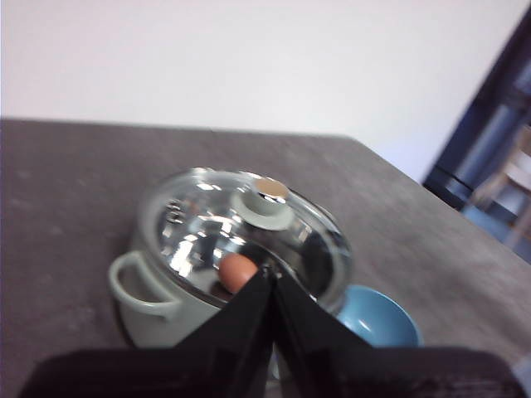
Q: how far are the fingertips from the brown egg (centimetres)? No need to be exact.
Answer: Close to 32 cm.
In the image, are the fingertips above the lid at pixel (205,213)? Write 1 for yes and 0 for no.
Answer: 0.
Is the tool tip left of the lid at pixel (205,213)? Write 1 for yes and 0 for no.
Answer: 0
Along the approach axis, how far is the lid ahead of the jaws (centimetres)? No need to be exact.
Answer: Still 30 cm.
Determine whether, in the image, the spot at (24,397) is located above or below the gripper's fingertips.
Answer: The spot at (24,397) appears below the gripper's fingertips in the image.
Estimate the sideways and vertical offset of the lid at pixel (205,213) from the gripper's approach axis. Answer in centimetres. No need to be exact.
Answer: The gripper should go 8 cm left and 10 cm down.
